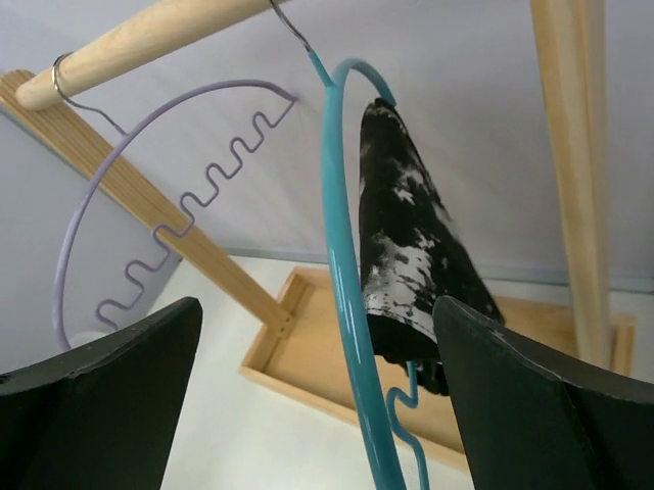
| 3D dist the trousers near column 409, row 235 to the point at column 110, row 445 | 7.8 inches. |
| closer to viewer the point at column 110, row 445 vs the trousers near column 409, row 235 | The point at column 110, row 445. |
| the point at column 642, row 282 distance from viewpoint | 21.4 inches. |
| line length the point at column 620, row 296 to the point at column 188, row 179 | 31.6 inches. |
| closest to lens, the point at column 495, row 38 or the point at column 620, row 296 | The point at column 495, row 38. |
| camera-to-point at column 188, row 179 distance | 33.9 inches. |
| real distance the point at column 508, row 57 to the point at column 489, row 441 | 15.2 inches. |
